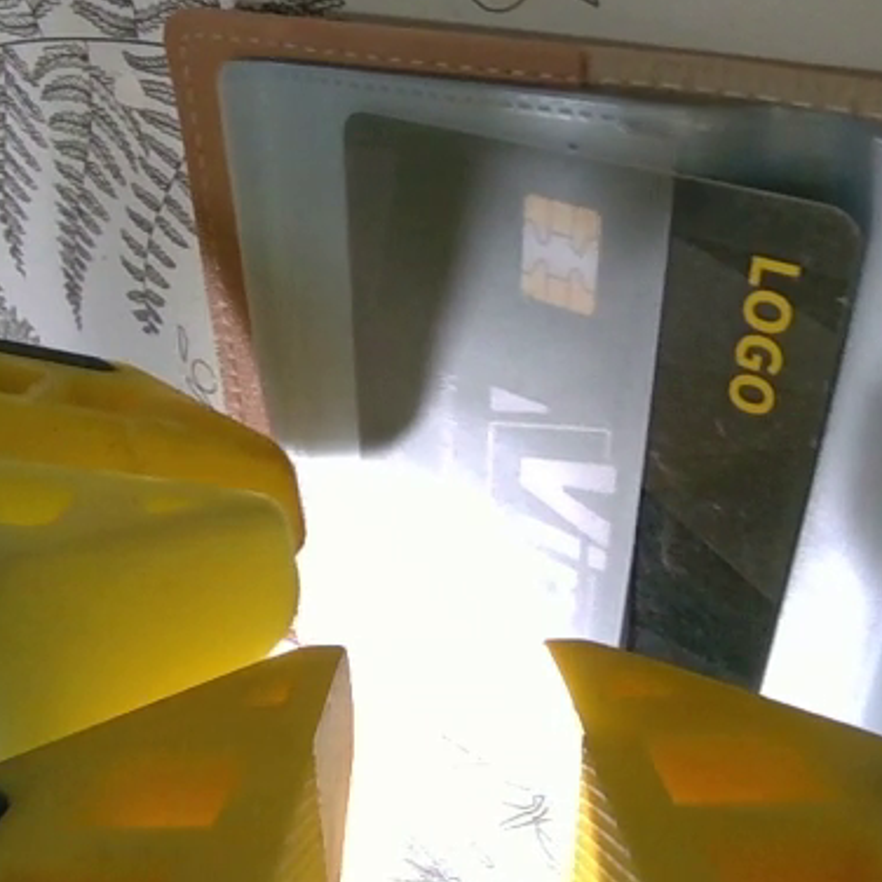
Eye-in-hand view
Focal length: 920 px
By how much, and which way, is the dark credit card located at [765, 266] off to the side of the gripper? 2.9 centimetres right
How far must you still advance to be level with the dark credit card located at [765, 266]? 0.9 centimetres
